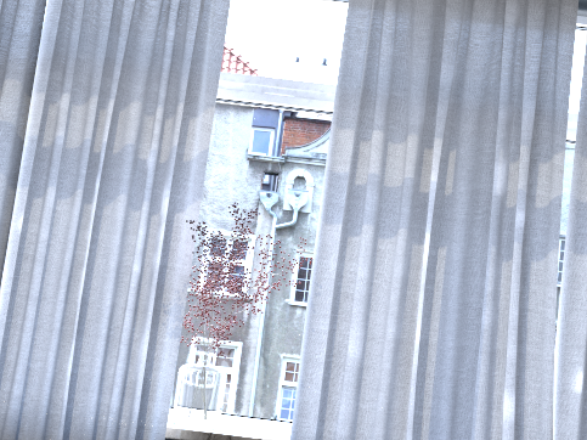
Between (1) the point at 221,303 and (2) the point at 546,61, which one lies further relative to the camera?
(1) the point at 221,303

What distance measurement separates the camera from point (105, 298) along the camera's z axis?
3839 millimetres

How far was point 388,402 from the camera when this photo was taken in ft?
12.2

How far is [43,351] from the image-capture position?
3.78 m

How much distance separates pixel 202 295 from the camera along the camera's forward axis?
3.98m

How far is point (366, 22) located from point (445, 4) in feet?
0.97

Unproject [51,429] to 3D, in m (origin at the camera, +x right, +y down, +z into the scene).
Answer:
(-0.83, 0.72, 3.71)

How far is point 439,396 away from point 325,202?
0.80 m

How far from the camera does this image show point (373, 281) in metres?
3.77

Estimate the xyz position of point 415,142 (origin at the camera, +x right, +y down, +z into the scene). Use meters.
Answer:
(0.44, -0.28, 3.91)

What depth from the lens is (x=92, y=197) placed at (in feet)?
12.7

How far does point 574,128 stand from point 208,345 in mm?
1684

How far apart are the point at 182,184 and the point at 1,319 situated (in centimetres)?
79

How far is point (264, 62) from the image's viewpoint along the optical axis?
14.5 feet

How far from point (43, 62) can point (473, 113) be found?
1582 mm

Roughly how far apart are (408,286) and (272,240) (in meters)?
0.71

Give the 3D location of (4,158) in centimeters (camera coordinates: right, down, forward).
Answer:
(-105, -22, 399)

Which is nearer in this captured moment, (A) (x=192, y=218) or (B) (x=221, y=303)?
(A) (x=192, y=218)

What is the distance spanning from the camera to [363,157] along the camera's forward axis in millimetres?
3858

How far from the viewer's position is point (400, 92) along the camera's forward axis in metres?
3.91

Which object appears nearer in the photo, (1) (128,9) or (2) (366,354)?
(2) (366,354)
